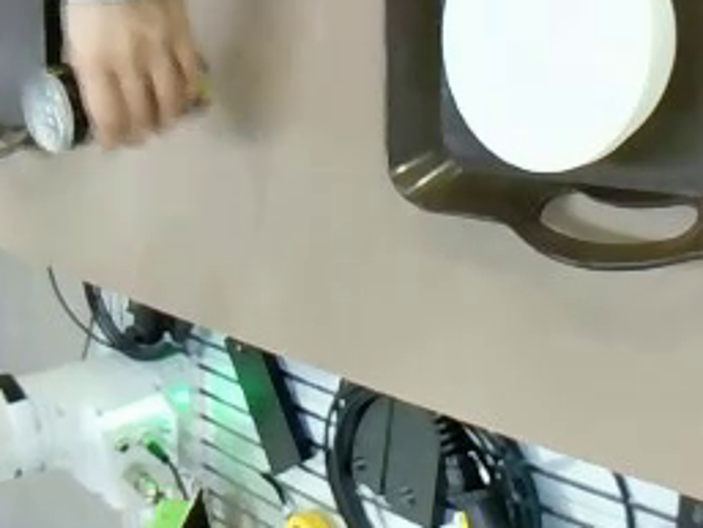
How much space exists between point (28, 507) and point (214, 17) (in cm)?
381.3

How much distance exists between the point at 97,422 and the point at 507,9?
0.807m

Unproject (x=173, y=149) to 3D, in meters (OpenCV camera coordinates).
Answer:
(-0.141, -0.089, 0.769)

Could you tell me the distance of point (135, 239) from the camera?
845 millimetres

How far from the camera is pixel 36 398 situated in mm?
1054

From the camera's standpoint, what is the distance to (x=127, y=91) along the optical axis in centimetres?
60.5

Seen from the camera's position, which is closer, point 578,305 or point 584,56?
point 584,56

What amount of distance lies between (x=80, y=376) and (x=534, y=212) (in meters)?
0.766

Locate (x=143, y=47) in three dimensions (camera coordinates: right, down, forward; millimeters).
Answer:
(-132, -134, 604)

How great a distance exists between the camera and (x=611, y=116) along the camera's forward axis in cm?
37.6

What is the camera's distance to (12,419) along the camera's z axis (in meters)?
1.013

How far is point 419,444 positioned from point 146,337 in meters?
0.431

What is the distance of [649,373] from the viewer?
17.74 inches

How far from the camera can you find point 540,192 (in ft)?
1.565

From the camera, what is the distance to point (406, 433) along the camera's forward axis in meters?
0.807

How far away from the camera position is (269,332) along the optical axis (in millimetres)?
699

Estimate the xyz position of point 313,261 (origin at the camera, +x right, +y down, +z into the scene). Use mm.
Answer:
(-25, -2, 644)

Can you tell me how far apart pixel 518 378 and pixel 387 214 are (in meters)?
0.129

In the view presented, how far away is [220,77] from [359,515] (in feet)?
1.353
